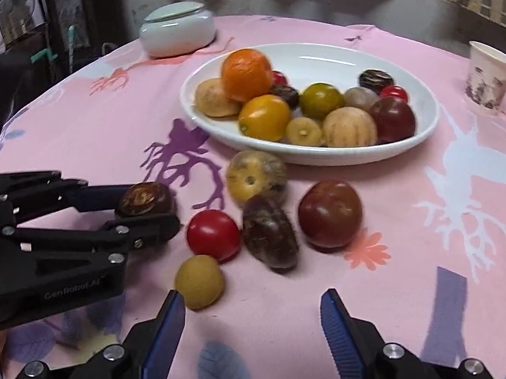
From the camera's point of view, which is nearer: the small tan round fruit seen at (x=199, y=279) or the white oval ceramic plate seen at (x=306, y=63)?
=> The small tan round fruit.
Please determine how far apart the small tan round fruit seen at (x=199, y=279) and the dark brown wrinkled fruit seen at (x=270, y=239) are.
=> Approx. 1.6 in.
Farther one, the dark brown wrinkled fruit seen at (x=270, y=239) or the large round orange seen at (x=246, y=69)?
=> The large round orange.
